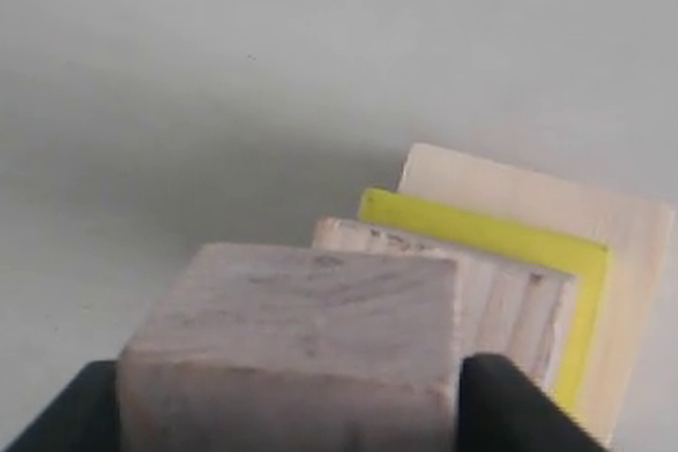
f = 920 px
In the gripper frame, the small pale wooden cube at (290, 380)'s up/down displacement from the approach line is 1.9 centimeters up.
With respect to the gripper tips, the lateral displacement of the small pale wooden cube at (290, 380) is 0.1 centimeters left.
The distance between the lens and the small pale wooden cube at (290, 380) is 9.8 centimeters.
